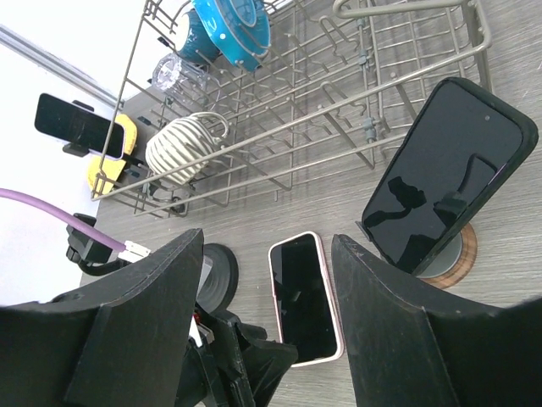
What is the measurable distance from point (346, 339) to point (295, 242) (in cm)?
30.8

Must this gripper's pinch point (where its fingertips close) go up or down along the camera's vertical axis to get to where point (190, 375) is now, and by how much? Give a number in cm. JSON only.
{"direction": "down", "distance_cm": 11.5}

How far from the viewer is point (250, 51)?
48.0 centimetres

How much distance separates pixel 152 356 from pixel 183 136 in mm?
396

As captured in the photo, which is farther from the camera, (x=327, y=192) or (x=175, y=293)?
(x=327, y=192)

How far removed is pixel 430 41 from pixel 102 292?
18.72 inches

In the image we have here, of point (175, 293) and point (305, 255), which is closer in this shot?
point (175, 293)

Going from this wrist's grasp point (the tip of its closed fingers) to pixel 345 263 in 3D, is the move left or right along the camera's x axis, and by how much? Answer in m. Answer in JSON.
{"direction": "right", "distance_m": 0.030}

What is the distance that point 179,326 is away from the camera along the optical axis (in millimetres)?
115

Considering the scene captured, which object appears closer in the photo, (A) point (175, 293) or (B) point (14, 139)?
(A) point (175, 293)

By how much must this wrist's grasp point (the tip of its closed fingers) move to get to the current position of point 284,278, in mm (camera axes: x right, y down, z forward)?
(19, 77, 269)

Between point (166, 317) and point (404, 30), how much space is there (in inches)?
19.23

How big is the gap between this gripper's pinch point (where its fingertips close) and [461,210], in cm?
15.1

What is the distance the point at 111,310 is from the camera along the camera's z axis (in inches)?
2.62

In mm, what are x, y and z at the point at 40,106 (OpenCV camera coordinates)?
(-362, -151, 512)

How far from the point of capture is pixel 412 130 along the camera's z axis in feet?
0.820

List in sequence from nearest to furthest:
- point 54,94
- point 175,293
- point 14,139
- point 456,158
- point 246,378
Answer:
point 175,293
point 456,158
point 246,378
point 14,139
point 54,94

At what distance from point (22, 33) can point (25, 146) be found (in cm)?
26.3

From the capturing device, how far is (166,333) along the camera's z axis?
10.1 centimetres

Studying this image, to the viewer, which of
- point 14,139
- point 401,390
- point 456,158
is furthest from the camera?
point 14,139

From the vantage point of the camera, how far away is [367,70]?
1.500ft

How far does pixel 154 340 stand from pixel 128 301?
0.023 meters

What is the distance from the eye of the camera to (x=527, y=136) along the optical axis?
0.609ft

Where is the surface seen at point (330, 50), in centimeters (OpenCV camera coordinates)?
(9.0, -23.5, 50.9)

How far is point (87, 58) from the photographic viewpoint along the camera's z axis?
2.715ft

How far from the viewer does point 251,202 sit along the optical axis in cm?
50.8

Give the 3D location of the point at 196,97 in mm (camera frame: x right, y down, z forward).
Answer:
(-131, -180, 567)
